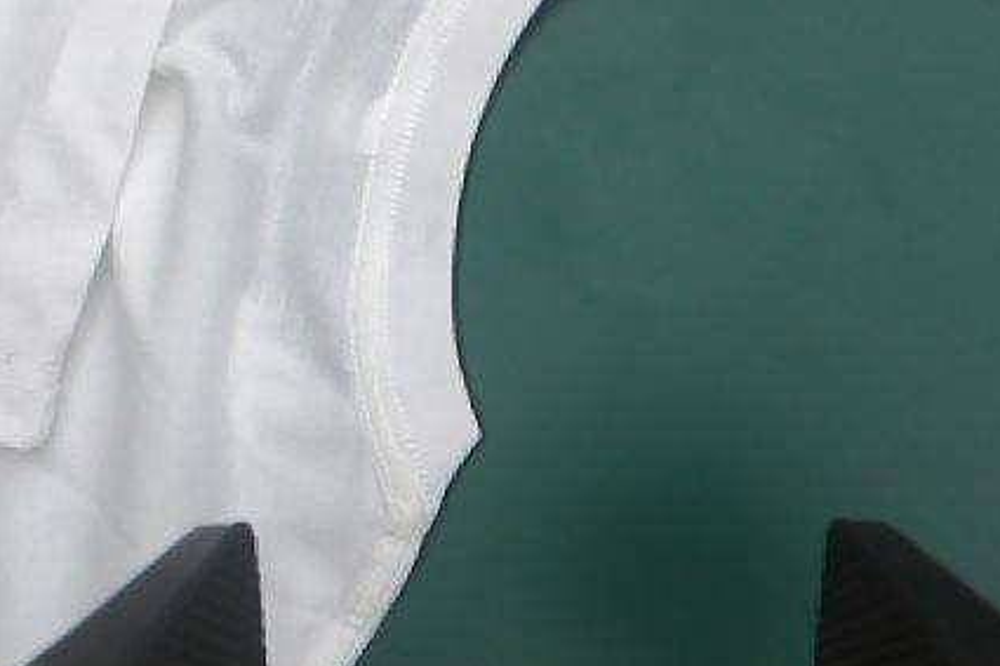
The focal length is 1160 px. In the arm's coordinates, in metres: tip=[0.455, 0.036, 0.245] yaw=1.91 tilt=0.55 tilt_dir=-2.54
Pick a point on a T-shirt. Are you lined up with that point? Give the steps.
T-shirt: pixel (137, 62)
Where the gripper would land: (625, 544)
Offset right in the picture ≈ -0.132 m
Offset up in the picture ≈ 0.124 m
Picture right, in the arm's axes = (cos(yaw), sin(yaw)) = (cos(1.91), sin(1.91)) = (-0.333, 0.943)
Picture up, in the arm's axes = (-sin(yaw), cos(yaw)) = (-0.943, -0.333)
Move = offset right · picture right + offset up · picture up = -0.132 · (-0.333, 0.943) + 0.124 · (-0.943, -0.333) = (-0.073, -0.166) m
Target = tip + move = (0.455, 0.036) + (-0.073, -0.166) = (0.382, -0.130) m
Distance to move = √((-0.073)² + (-0.166)²) = 0.181 m
Lined up (within 0.02 m)? 0.181 ≥ 0.02, so no
